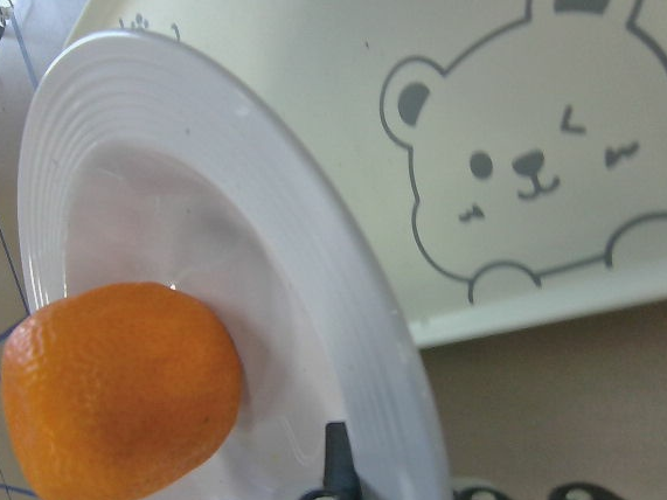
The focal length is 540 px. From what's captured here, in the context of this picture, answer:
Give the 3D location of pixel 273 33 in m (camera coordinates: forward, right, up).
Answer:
(0.262, -0.029, 0.105)

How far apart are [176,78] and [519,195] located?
130 mm

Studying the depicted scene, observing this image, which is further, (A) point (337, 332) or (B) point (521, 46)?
(B) point (521, 46)

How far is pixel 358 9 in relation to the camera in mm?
228

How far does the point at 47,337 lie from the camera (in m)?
0.148

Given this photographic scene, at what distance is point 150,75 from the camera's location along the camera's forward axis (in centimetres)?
13.2

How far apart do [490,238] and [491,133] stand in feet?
0.131

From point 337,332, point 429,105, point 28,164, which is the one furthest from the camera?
point 429,105

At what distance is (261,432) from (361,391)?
0.100 m

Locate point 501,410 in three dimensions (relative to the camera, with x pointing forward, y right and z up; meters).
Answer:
(0.226, 0.070, -0.067)

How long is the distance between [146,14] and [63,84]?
196 millimetres

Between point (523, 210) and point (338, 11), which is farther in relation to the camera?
point (338, 11)

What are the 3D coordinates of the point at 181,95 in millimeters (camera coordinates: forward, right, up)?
(125, -35, 36)

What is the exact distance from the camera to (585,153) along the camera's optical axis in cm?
18.1

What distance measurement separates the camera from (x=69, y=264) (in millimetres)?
211

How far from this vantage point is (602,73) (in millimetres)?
172

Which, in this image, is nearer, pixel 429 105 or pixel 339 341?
pixel 339 341

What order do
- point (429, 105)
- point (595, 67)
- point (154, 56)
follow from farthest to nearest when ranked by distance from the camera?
point (429, 105)
point (595, 67)
point (154, 56)

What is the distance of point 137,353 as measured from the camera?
0.508 ft

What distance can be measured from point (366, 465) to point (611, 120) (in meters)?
0.136

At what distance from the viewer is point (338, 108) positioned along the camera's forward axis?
246 millimetres

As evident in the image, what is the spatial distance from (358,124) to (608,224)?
0.111 m

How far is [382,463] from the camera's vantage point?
10.3cm
